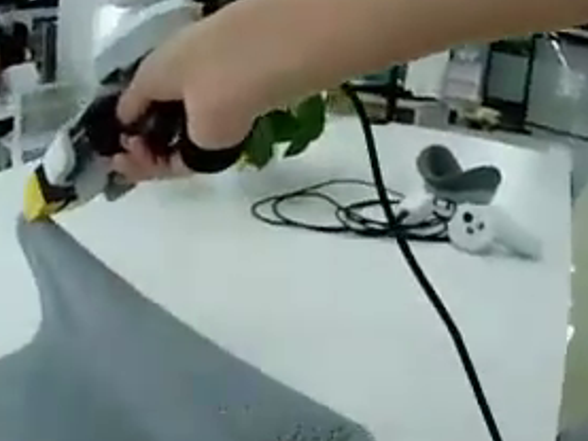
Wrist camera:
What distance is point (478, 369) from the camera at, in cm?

34.1

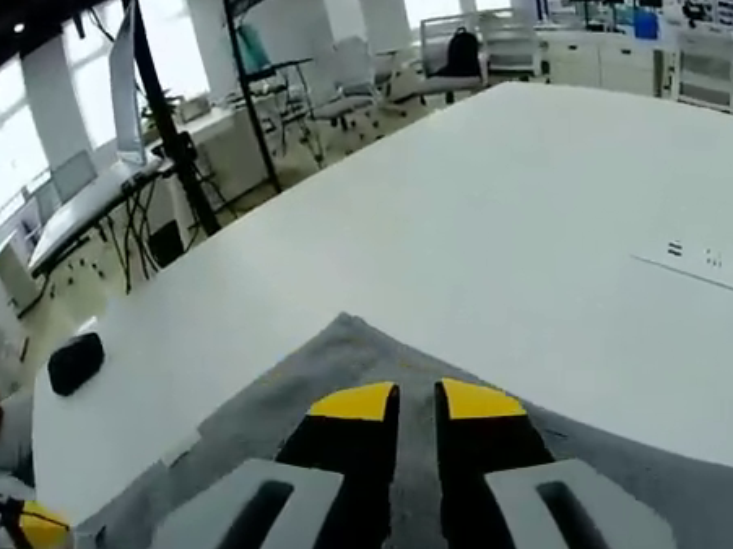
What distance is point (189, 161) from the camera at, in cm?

58.0

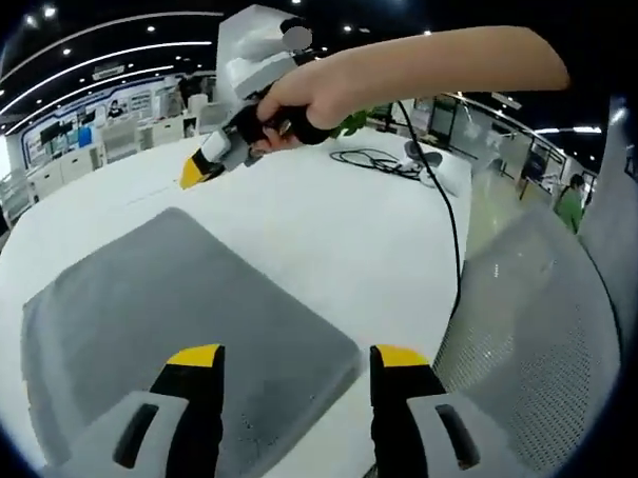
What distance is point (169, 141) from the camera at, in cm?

203.0

